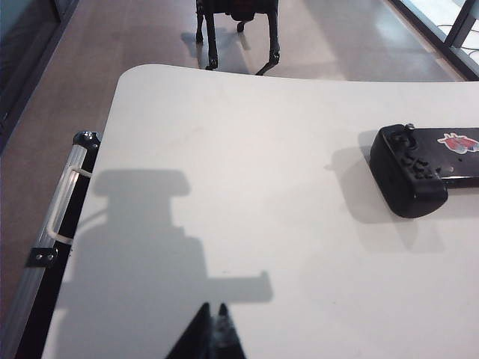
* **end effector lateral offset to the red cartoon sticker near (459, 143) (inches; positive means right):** 9.7
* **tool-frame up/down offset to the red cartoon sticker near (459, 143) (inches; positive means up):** -2.8
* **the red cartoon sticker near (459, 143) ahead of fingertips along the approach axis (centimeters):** 29.2
